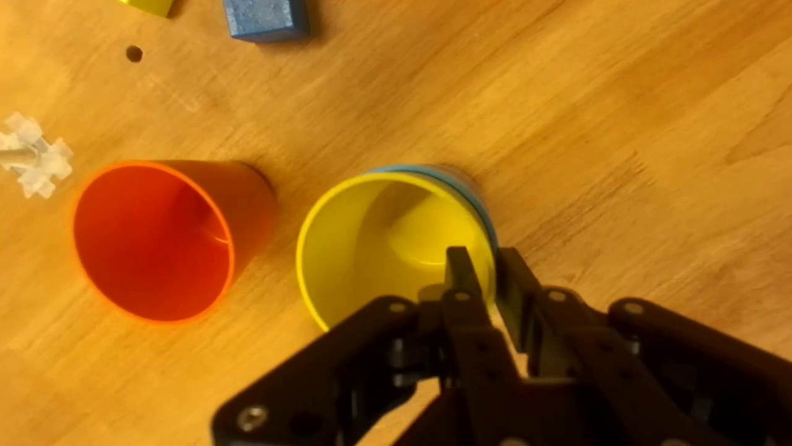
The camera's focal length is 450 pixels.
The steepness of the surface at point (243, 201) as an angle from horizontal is 82°.
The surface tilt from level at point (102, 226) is 81°.
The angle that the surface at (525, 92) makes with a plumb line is 90°.
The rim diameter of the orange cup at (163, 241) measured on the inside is 72 mm.
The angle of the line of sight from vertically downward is 17°.
